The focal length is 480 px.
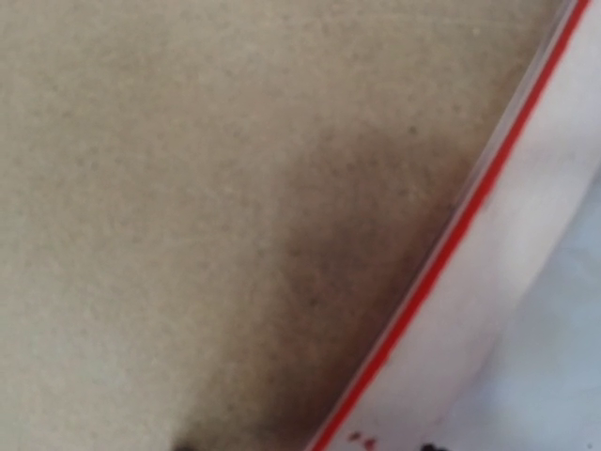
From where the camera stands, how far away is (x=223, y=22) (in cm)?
8.0

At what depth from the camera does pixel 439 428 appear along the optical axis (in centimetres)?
8.2

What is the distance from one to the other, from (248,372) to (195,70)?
0.06 metres

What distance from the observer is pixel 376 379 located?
0.08 meters

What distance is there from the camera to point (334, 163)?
0.08 m

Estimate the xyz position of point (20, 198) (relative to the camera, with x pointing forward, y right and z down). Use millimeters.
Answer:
(87, -55, -5)

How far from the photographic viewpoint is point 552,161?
0.07m

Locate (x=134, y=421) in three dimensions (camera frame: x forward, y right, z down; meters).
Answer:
(0.093, -0.033, 0.041)

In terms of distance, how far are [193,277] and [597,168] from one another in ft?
0.24

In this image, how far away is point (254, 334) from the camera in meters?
0.09

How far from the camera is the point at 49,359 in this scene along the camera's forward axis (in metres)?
0.09

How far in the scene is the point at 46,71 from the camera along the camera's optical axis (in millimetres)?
83

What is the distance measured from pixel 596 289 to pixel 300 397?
0.06 meters

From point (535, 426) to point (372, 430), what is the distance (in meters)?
0.03

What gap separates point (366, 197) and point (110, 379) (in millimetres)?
62

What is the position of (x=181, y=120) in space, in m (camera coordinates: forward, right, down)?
(0.083, -0.020, -0.019)

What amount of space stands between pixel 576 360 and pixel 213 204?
0.07m

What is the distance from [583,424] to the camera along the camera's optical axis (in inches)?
3.23
